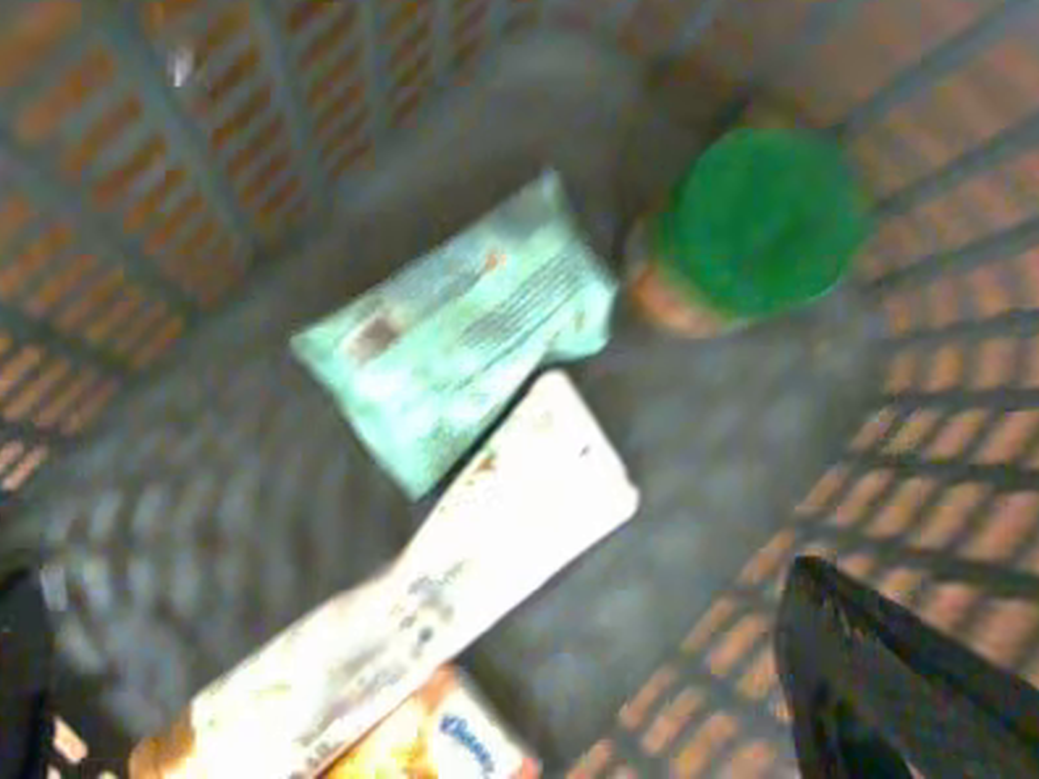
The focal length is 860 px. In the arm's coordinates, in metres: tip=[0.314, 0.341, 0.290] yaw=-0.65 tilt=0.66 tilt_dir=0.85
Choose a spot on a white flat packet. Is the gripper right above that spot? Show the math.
White flat packet: at (444, 557)
Spot straight below the gripper: (381, 517)
Offset right in the picture: about 0.024 m
Offset up in the picture: about -0.013 m
Picture right, in the arm's axes = (cos(yaw), sin(yaw)) = (cos(-0.65), sin(-0.65)) = (0.796, -0.605)
Picture up, in the arm's axes = (-sin(yaw), cos(yaw)) = (0.605, 0.796)
Move = offset right * picture right + offset up * picture up = 0.024 * (0.796, -0.605) + (-0.013) * (0.605, 0.796) = (0.011, -0.025) m
Target = tip + move = (0.314, 0.341) + (0.011, -0.025) = (0.325, 0.316) m
Distance to move = sqrt(0.011^2 + (-0.025)^2) = 0.027 m
Lined up (within 0.02 m)? 0.027 >= 0.02, so no
